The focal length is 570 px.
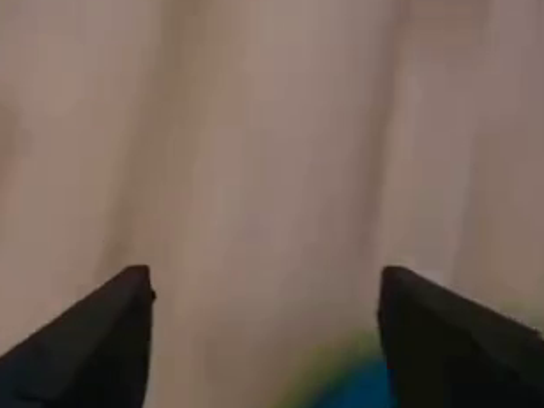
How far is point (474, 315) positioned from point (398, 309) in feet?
0.049

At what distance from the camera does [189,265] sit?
11.49 inches

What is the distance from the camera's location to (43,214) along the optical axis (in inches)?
11.33

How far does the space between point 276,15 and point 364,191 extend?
111mm

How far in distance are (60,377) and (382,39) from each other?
0.300 m

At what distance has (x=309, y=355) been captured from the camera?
291mm

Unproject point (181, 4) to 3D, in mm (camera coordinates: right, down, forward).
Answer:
(-52, -113, 318)

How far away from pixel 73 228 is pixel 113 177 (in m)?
0.034

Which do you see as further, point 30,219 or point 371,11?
point 371,11

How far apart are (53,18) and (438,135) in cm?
22.2

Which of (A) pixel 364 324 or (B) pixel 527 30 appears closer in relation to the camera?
(A) pixel 364 324

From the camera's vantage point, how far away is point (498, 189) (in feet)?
1.043

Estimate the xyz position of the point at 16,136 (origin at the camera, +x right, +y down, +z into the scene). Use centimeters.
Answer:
(-13.6, -3.6, 29.4)

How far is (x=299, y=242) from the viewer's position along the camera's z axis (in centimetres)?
30.0

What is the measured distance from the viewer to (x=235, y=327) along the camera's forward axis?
0.947 ft

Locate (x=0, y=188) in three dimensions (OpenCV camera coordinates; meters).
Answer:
(-0.142, -0.008, 0.288)

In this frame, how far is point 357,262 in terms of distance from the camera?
30.2cm

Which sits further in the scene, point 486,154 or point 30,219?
point 486,154

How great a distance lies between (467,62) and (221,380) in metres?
0.219

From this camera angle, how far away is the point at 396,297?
0.323 ft

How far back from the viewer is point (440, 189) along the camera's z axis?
1.031ft
